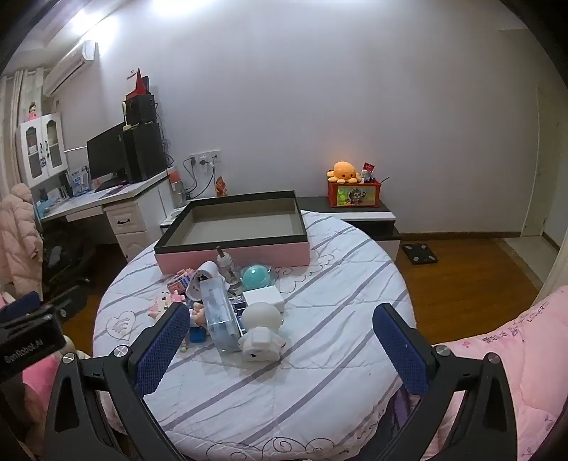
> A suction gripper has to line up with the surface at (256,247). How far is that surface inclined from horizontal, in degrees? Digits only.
84
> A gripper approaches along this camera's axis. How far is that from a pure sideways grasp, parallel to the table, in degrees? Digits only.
28
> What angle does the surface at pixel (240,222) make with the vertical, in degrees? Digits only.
88
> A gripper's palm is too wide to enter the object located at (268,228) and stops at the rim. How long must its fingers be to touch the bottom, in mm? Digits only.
51
